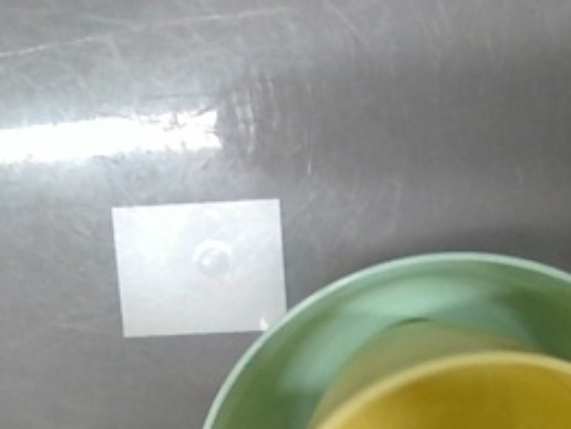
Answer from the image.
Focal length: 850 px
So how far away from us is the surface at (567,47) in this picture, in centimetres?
21.5 centimetres, roughly.
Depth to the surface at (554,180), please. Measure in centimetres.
Roughly 21.8 centimetres.
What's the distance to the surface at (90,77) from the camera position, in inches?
About 8.9 inches from the camera.
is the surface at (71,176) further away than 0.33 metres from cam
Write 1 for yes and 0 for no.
0
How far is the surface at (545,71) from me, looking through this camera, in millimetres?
Maybe 216 millimetres.
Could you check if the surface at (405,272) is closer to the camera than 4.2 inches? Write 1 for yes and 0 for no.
0
